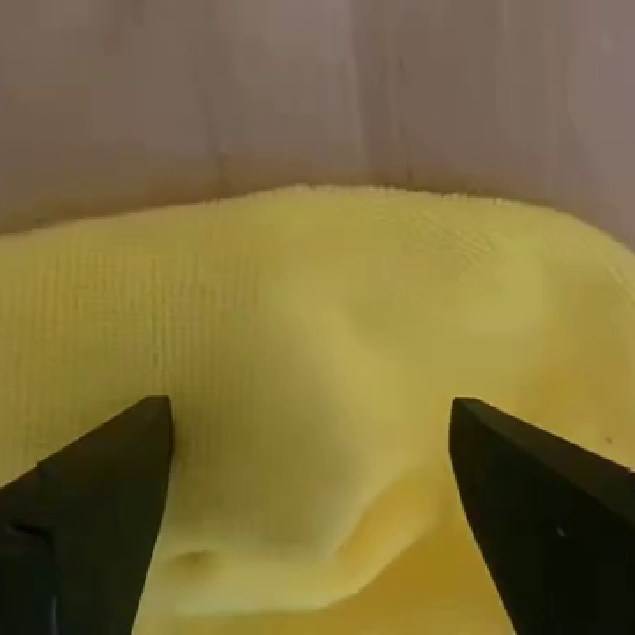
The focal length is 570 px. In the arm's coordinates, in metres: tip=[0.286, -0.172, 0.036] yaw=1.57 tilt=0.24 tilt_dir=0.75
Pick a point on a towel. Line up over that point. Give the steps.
Towel: at (277, 388)
Where the gripper would land: (309, 391)
Error right in the picture ≈ -0.006 m
Error up in the picture ≈ 0.000 m
Picture right, in the arm's axes = (cos(yaw), sin(yaw)) = (cos(1.57), sin(1.57)) = (0.001, 1.000)
Picture up, in the arm's axes = (-sin(yaw), cos(yaw)) = (-1.000, 0.001)
Move = error right * picture right + error up * picture up = -0.006 * (0.001, 1.000) + 0.000 * (-1.000, 0.001) = (0.000, -0.006) m
New position = tip + move = (0.286, -0.172) + (0.000, -0.006) = (0.286, -0.178) m
Distance to move = sqrt(0.000^2 + (-0.006)^2) = 0.006 m
Lined up before the move (within 0.02 m)? 0.006 < 0.02, so yes
